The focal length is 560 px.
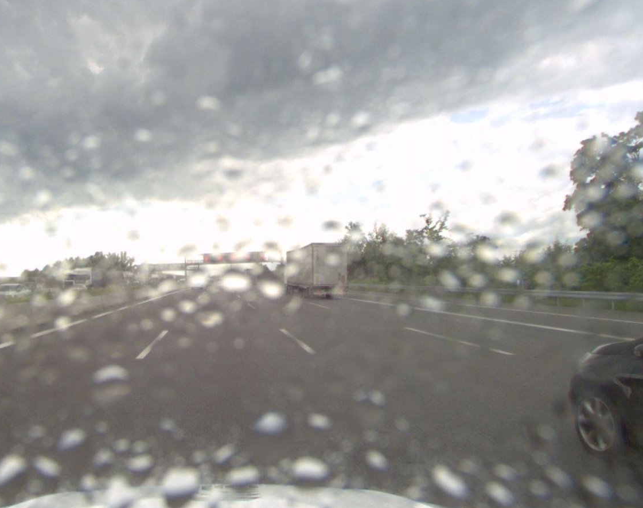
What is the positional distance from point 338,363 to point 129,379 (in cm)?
373

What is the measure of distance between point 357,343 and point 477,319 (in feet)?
28.3

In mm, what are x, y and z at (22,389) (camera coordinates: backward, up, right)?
(-7215, -1916, -4278)

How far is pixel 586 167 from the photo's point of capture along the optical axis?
3949cm

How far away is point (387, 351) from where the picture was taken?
11.9m

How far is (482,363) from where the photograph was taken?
33.7ft

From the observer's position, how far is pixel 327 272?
39.0 meters

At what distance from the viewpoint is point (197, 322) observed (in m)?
19.1

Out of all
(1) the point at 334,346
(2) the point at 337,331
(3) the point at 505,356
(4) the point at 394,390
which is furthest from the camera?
(2) the point at 337,331

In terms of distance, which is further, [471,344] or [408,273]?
[408,273]

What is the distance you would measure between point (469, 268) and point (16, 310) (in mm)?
46984

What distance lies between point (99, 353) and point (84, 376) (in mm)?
2767

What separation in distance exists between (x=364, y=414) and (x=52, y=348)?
8642mm

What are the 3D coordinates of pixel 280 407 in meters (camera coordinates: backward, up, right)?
(-6.60, -1.80, -0.52)

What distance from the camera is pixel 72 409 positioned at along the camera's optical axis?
19.7 feet

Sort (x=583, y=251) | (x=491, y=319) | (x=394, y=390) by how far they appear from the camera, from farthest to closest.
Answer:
1. (x=583, y=251)
2. (x=491, y=319)
3. (x=394, y=390)

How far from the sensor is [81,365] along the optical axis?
9.45 meters

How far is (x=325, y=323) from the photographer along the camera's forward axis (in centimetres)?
1894

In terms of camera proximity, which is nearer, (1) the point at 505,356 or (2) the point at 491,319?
(1) the point at 505,356

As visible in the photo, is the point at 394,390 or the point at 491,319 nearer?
the point at 394,390

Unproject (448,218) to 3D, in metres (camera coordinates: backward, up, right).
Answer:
(-70.69, 4.02, 14.15)

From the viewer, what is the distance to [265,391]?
7470mm

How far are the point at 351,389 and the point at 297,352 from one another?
12.5 ft
